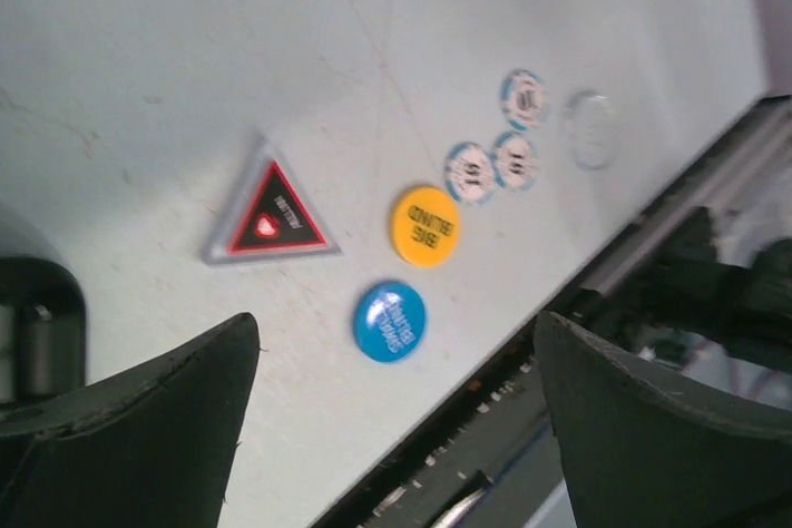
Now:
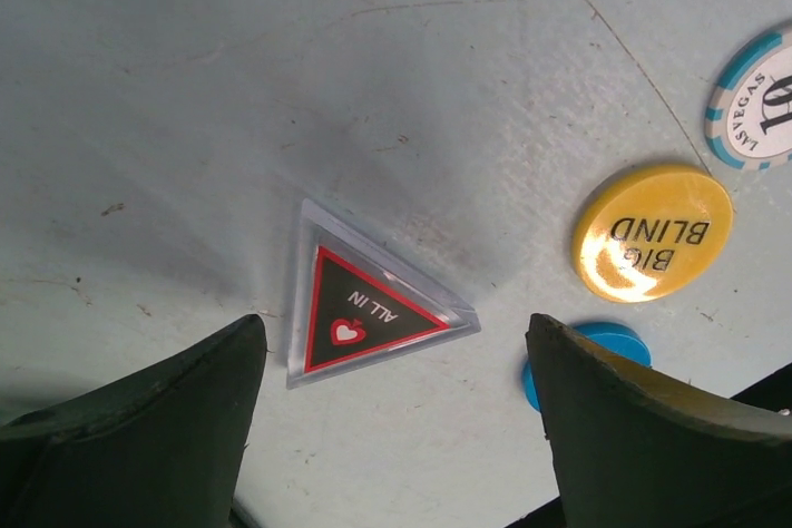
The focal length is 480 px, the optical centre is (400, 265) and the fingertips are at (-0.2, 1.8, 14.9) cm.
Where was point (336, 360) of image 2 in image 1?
[252, 249]
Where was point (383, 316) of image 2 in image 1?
[293, 223]
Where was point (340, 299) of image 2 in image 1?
[272, 200]
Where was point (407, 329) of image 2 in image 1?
[303, 238]
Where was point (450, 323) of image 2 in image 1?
[328, 244]
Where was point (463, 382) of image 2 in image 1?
[317, 314]
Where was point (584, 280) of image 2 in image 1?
[396, 240]
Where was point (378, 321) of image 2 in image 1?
[289, 226]
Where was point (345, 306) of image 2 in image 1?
[272, 209]
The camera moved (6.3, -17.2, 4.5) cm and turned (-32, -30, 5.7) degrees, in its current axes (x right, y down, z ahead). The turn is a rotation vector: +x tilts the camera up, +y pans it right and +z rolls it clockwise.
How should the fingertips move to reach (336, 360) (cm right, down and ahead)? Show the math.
Same point in image 1: (252, 249)
Lens distortion: small
Corrected for the turn = (252, 249) rotated by (32, 30, -5.7) degrees = (496, -55)
Disparity in y = -55 - 360 = -415 px
Pixels from centre = -55 - 265 = -320 px
Depth = (focal length * move down - pixels from centre * move ahead) / disparity = (480 * (-17.2) - (-320) * 4.5) / (-415) = (-8256 - (-1440)) / (-415) = -6816 / (-415) = 16.4 cm
Right of the camera = (x - centre x) * depth / focal length = (336 - 400) * 16.4 / 480 = -2.2 cm
Down from the camera = (y - centre y) * depth / focal length = (360 - 265) * 16.4 / 480 = 3.2 cm
From the fingertips = (right, down, depth) - fingertips = (-2.2, 3.2, 16.4) - (-0.2, 1.8, 14.9) = (-2.0, 1.4, 1.5) cm
Is that point where the fingertips would close? no
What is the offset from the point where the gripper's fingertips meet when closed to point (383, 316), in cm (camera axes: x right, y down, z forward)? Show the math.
Same point in image 1: (293, 223)
Lens distortion: small
Corrected for the turn = (293, 223) rotated by (32, 30, -5.7) degrees = (542, -108)
Disparity in y = -108 - 316 = -424 px
Pixels from centre = -108 - 265 = -373 px
Depth = (focal length * move down - pixels from centre * move ahead) / disparity = (480 * (-17.2) - (-373) * 4.5) / (-424) = (-8256 - (-1678.5)) / (-424) = -6577.5 / (-424) = 15.5 cm
Right of the camera = (x - centre x) * depth / focal length = (383 - 400) * 15.5 / 480 = -0.5 cm
Down from the camera = (y - centre y) * depth / focal length = (316 - 265) * 15.5 / 480 = 1.6 cm
From the fingertips = (right, down, depth) - fingertips = (-0.5, 1.6, 15.5) - (-0.2, 1.8, 14.9) = (-0.3, -0.2, 0.6) cm
Is that point where the fingertips would close? yes
